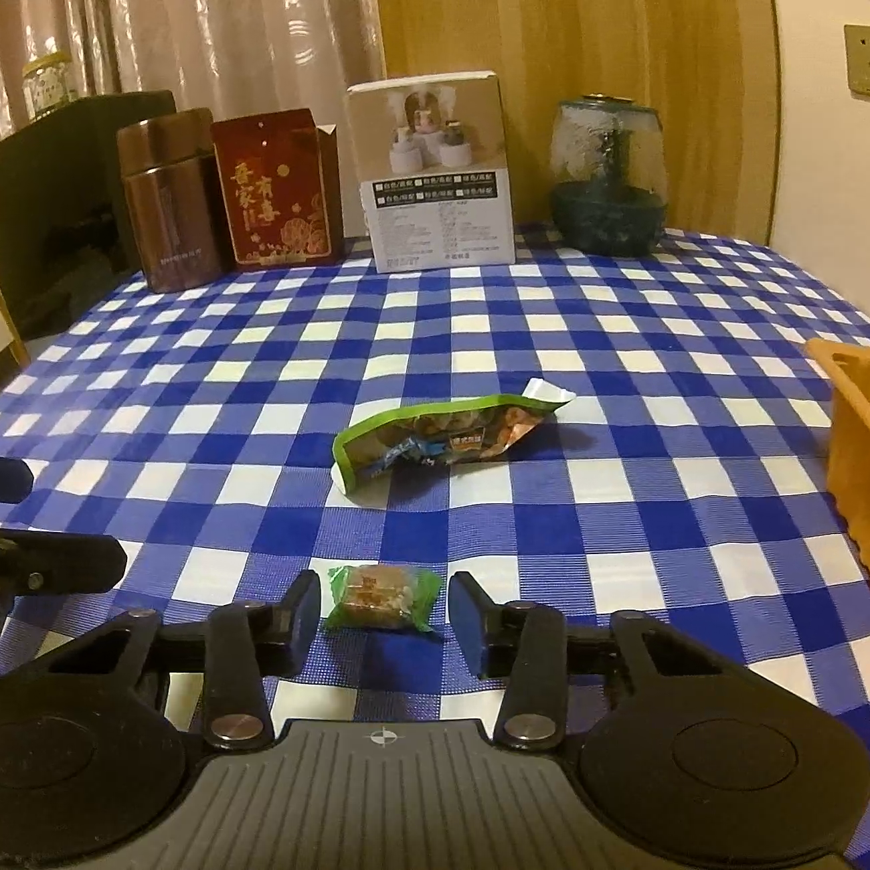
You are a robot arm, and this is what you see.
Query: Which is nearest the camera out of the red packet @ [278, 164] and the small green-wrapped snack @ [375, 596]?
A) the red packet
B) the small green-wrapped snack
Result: B)
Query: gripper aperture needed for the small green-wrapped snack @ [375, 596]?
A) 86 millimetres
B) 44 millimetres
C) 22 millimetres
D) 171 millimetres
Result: C)
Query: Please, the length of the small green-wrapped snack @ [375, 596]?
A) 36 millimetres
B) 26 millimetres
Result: A)
